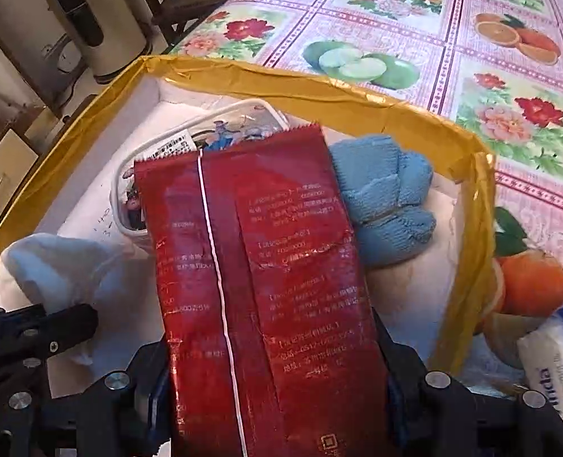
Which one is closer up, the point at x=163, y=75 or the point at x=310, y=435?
the point at x=310, y=435
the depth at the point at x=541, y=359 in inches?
about 3.5 inches
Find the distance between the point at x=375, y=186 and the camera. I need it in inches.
about 5.4 inches
